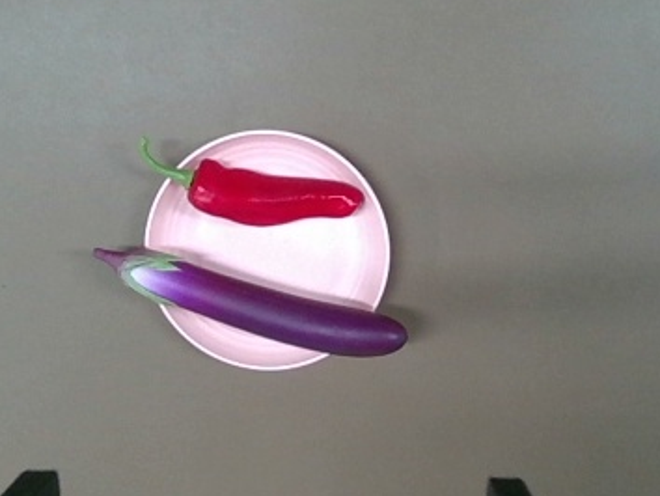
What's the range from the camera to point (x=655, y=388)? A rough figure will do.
62 centimeters

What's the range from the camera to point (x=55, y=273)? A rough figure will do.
61 centimeters

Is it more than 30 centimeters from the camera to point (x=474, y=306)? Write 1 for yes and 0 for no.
1

